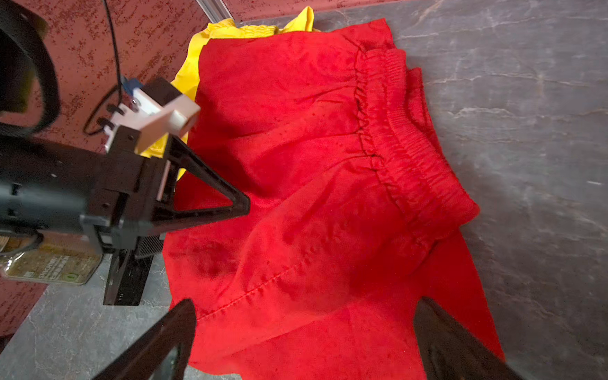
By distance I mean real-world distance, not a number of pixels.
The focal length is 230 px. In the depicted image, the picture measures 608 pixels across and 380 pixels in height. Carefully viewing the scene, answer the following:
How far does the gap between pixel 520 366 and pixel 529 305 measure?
3.5 centimetres

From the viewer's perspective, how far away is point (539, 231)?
6.61 inches

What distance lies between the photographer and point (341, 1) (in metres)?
0.39

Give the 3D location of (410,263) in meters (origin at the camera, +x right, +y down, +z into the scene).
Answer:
(0.079, 0.051, 0.178)

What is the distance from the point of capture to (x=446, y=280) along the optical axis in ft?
0.56

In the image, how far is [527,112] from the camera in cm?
20.0

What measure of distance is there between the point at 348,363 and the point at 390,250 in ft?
0.27

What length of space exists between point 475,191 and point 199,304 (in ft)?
0.83

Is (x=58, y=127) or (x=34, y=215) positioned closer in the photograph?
(x=34, y=215)

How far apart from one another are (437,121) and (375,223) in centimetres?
12.1

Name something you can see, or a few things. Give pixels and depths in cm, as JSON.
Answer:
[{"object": "red waistband", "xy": [404, 139], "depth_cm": 20.8}, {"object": "hem", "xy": [261, 293], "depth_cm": 19.3}]

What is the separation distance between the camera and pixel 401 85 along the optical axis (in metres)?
0.23

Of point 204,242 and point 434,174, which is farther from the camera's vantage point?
point 204,242

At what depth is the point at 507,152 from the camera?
0.20m

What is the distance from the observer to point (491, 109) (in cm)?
21.3

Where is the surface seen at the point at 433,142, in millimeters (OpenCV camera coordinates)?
(120, -41, 216)

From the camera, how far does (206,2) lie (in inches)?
19.81
